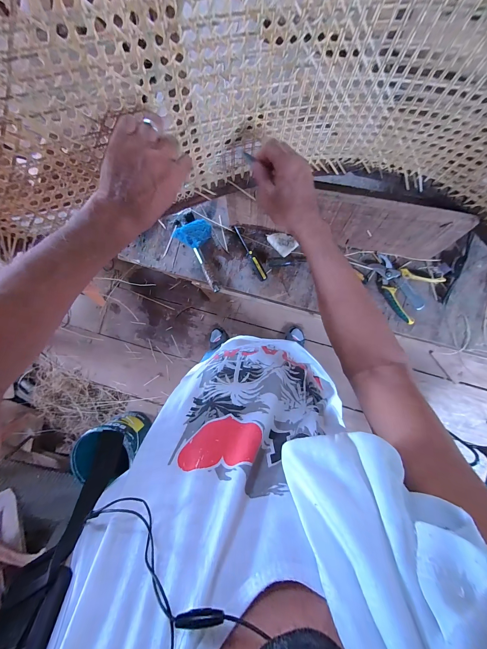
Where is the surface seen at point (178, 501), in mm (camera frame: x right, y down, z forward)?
(-51, 137, 186)

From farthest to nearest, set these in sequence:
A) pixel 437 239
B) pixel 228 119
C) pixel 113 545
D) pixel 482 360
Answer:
pixel 482 360 → pixel 437 239 → pixel 228 119 → pixel 113 545

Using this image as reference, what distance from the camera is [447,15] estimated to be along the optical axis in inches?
10.63

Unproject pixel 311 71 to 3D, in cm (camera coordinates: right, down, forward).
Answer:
(8.9, -33.1, 31.4)

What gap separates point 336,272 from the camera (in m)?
0.326

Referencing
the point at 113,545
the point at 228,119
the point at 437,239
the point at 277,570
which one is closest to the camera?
the point at 277,570

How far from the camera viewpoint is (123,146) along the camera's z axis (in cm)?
26.3

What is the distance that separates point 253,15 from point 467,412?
5.531 feet

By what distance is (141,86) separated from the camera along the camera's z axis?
278mm

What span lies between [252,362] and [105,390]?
1.471 metres

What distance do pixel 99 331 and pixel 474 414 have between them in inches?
82.65

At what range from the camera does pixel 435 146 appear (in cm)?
41.6

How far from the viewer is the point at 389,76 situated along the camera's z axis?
1.073 feet

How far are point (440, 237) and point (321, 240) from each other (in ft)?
1.270

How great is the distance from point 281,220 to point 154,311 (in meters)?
1.202

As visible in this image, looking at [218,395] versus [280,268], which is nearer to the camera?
[218,395]

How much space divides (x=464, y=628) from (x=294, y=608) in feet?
0.248

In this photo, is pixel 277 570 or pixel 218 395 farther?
pixel 218 395

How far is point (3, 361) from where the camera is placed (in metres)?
0.236

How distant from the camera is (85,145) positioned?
314 mm

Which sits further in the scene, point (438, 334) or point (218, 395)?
point (438, 334)

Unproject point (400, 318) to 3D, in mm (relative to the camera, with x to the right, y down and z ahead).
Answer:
(404, -16, 618)

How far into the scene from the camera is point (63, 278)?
256 mm
